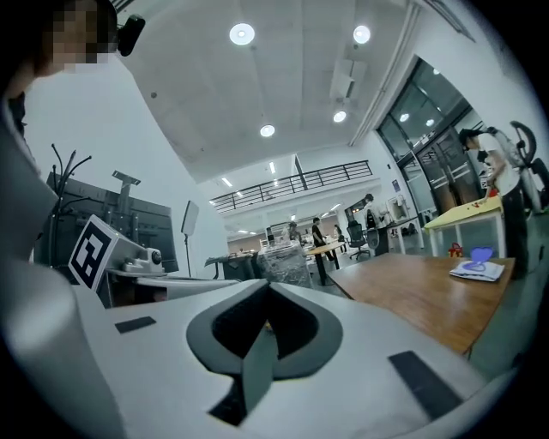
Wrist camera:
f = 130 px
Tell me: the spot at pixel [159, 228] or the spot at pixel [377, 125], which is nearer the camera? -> spot at pixel [159, 228]
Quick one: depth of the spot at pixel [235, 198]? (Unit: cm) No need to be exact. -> 570
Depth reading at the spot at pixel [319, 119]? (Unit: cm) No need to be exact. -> 467
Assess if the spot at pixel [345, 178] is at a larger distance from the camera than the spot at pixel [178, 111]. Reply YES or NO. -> YES
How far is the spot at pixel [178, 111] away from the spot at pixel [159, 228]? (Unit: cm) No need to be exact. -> 500
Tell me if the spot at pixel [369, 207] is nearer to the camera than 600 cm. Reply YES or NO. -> YES
